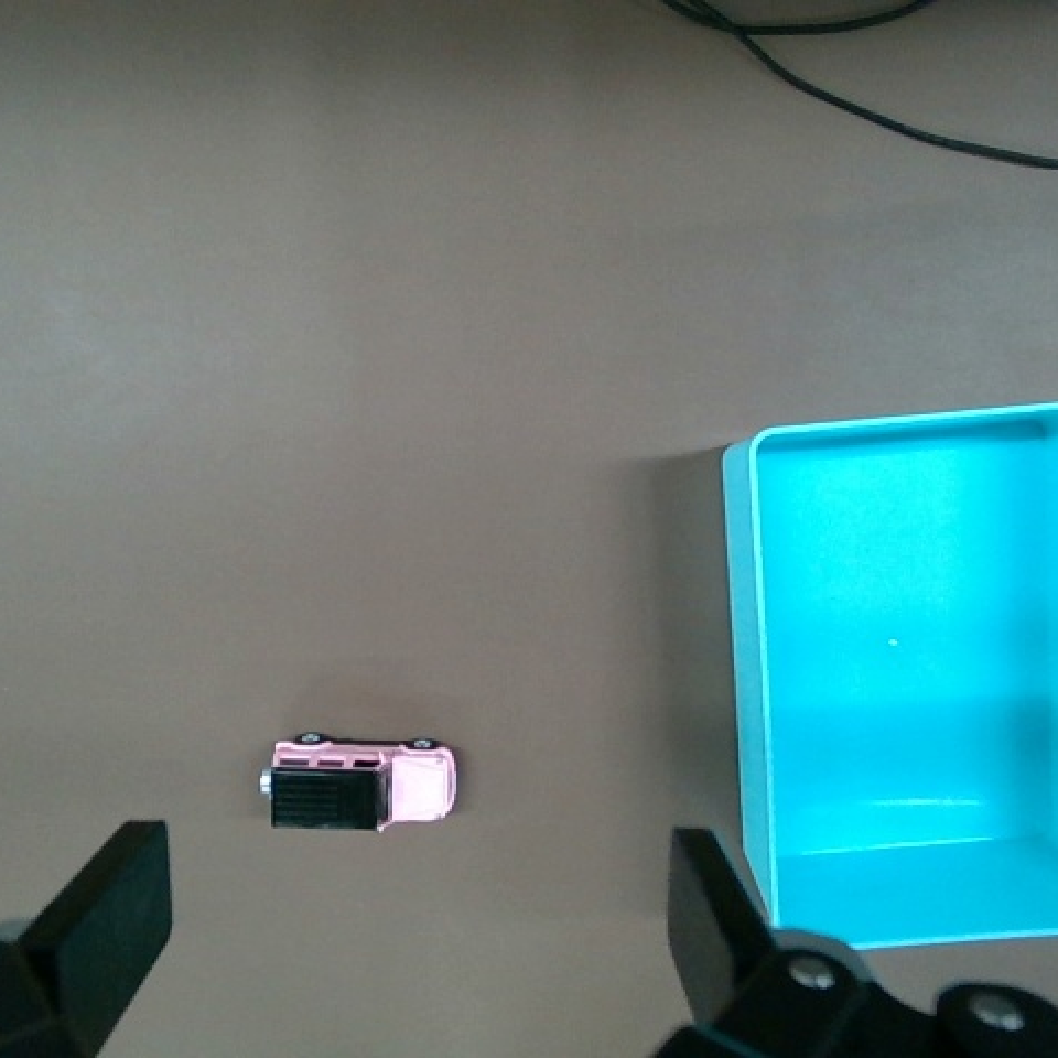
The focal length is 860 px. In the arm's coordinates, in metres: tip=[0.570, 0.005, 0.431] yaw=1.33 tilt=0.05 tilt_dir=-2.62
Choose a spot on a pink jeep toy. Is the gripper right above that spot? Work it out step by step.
Pink jeep toy: pixel (329, 783)
Going straight down, the gripper lands at: (484, 569)
Offset right in the image ≈ -0.101 m
Offset up in the image ≈ -0.136 m
Image right, in the arm's axes = (cos(yaw), sin(yaw)) = (cos(1.33), sin(1.33)) = (0.238, 0.971)
Image up, in the arm's axes = (-sin(yaw), cos(yaw)) = (-0.971, 0.238)
Move = offset right × image right + offset up × image up = -0.101 × (0.238, 0.971) + (-0.136) × (-0.971, 0.238) = (0.108, -0.130) m
Goal = tip + move = (0.570, 0.005) + (0.108, -0.130) = (0.678, -0.125) m
Length of the move = √(0.108² + (-0.130)²) = 0.169 m
Lined up (within 0.02 m)? 0.169 ≥ 0.02, so no
